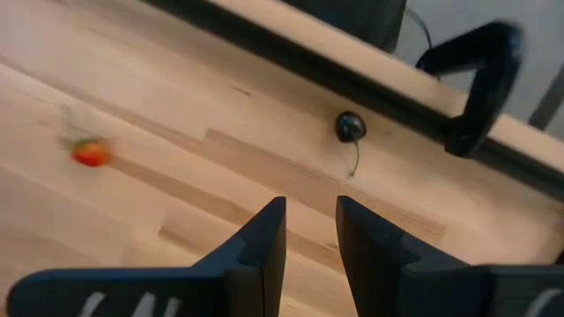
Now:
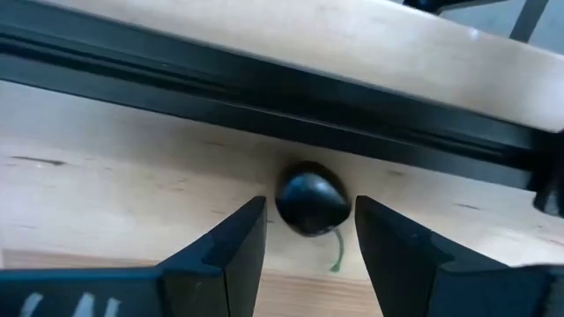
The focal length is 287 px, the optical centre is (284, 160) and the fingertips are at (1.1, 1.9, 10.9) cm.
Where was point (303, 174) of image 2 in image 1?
[349, 115]
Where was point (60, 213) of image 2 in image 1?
[238, 117]
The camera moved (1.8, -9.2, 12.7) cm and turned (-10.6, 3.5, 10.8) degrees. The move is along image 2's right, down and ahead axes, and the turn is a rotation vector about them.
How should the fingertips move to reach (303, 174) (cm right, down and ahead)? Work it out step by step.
In image 1: (349, 115)
Lens distortion: small
Without the rotation = (349, 115) rotated by (10.6, -3.5, -10.8) degrees = (319, 49)
Disparity in y = 49 - 174 = -125 px
Pixels from centre = 49 - 160 = -111 px
Depth = (focal length * move down - pixels from centre * move ahead) / disparity = (287 * (-9.2) - (-111) * 12.7) / (-125) = (-2640.4 - (-1409.7)) / (-125) = -1230.7 / (-125) = 9.8 cm
Right of the camera = (x - centre x) * depth / focal length = (303 - 284) * 9.8 / 287 = 0.6 cm
Down from the camera = (y - centre y) * depth / focal length = (174 - 160) * 9.8 / 287 = 0.5 cm
From the fingertips = (right, down, depth) - fingertips = (0.6, 0.5, 9.8) - (1.1, 1.9, 10.9) = (-0.5, -1.4, -1.1) cm
Would closing now pinch that exact spot? maybe
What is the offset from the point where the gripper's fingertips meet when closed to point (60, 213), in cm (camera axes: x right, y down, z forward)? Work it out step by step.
In image 1: (238, 117)
Lens distortion: small
Without the rotation = (238, 117) rotated by (10.6, -3.5, -10.8) degrees = (205, 72)
Disparity in x = 205 - 60 = 145 px
Pixels from centre = 205 - 284 = -79 px
Depth = (focal length * move right - pixels from centre * move ahead) / disparity = (287 * 1.8 - (-79) * 12.7) / 145 = (516.6 - (-1003.3)) / 145 = 1519.9 / 145 = 10.5 cm
Right of the camera = (x - centre x) * depth / focal length = (60 - 284) * 10.5 / 287 = -8.2 cm
Down from the camera = (y - centre y) * depth / focal length = (213 - 160) * 10.5 / 287 = 1.9 cm
From the fingertips = (right, down, depth) - fingertips = (-8.2, 1.9, 10.5) - (1.1, 1.9, 10.9) = (-9.3, 0.0, -0.4) cm
Would closing now pinch that exact spot? no
